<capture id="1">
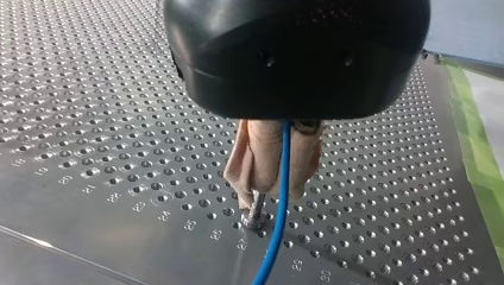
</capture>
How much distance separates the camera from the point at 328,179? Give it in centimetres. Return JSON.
{"estimate_cm": 33.1}
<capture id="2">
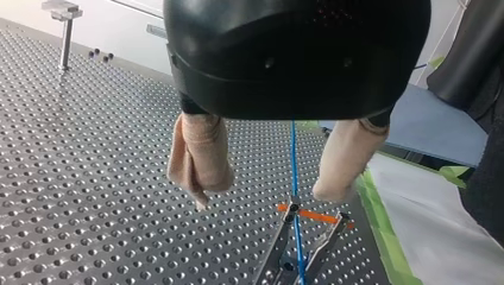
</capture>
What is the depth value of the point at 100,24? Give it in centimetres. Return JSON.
{"estimate_cm": 116.6}
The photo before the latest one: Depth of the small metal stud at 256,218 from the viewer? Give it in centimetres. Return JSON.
{"estimate_cm": 26.4}
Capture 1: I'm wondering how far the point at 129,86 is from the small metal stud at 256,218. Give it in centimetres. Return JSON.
{"estimate_cm": 23.0}
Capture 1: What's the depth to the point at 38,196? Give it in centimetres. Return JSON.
{"estimate_cm": 25.0}
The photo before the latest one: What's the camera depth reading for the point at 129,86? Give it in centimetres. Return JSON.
{"estimate_cm": 39.9}
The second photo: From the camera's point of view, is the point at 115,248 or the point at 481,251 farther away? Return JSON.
{"estimate": "point at 481,251"}
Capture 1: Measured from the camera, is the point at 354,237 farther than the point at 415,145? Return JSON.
{"estimate": false}
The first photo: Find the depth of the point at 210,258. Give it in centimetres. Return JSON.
{"estimate_cm": 23.7}
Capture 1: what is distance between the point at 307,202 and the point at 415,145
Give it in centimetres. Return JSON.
{"estimate_cm": 19.2}
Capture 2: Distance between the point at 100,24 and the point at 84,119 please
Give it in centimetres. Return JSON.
{"estimate_cm": 79.4}
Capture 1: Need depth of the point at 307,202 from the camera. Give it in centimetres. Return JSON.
{"estimate_cm": 30.1}
